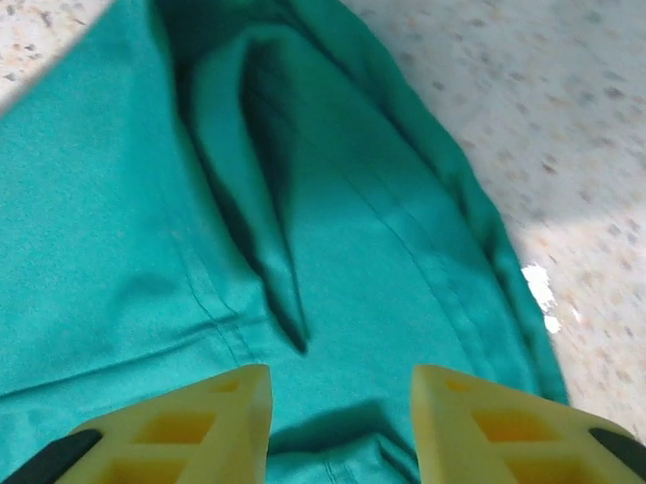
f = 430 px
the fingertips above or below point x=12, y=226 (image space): below
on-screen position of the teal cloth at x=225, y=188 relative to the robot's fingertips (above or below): above
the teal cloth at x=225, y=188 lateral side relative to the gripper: left
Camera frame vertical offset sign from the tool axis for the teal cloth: up
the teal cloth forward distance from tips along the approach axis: 4.1 cm
